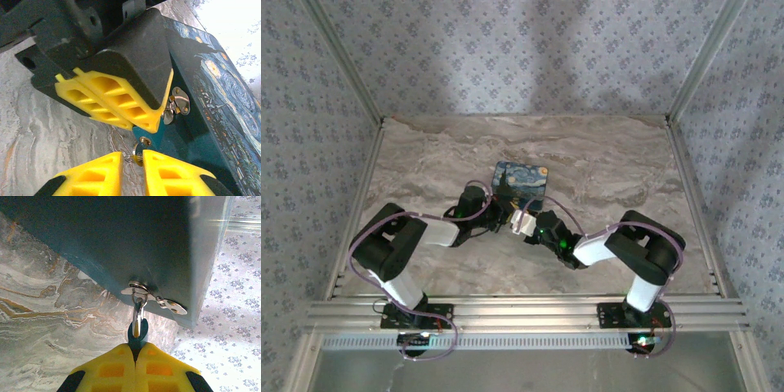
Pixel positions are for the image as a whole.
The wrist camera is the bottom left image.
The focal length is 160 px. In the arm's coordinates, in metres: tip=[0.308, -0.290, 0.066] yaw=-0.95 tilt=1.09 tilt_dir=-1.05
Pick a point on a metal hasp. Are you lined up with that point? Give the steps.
Metal hasp: pixel (140, 291)
Where the gripper would land if lowered straight down: (71, 326)
Offset right in the picture: about 0.018 m
Offset up in the picture: about 0.032 m
Picture right, in the arm's axes = (cos(yaw), sin(yaw)) = (cos(-0.95), sin(-0.95)) = (0.582, -0.813)
Picture up, in the arm's axes = (-sin(yaw), cos(yaw)) = (0.813, 0.582)
Move = offset right * picture right + offset up * picture up = 0.018 * (0.582, -0.813) + 0.032 * (0.813, 0.582) = (0.036, 0.004) m
New position = tip + move = (0.308, -0.290) + (0.036, 0.004) = (0.344, -0.286) m
Length of the move = sqrt(0.036^2 + 0.004^2) = 0.036 m
Lined up (within 0.02 m)? 0.036 >= 0.02, so no
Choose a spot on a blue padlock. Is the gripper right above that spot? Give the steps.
Blue padlock: pixel (139, 334)
Where the gripper would land if lowered straight down: (71, 326)
Offset right in the picture: about 0.004 m
Offset up in the picture: about 0.013 m (as if seen from straight overhead; perspective puts the point's pixel below the landing spot)
Picture right, in the arm's axes = (cos(yaw), sin(yaw)) = (cos(-0.95), sin(-0.95)) = (0.582, -0.813)
Picture up, in the arm's axes = (-sin(yaw), cos(yaw)) = (0.813, 0.582)
Move = offset right * picture right + offset up * picture up = 0.004 * (0.582, -0.813) + 0.013 * (0.813, 0.582) = (0.013, 0.004) m
New position = tip + move = (0.308, -0.290) + (0.013, 0.004) = (0.321, -0.286) m
Length of the move = sqrt(0.013^2 + 0.004^2) = 0.014 m
Lined up (within 0.02 m)? 0.014 < 0.02, so yes
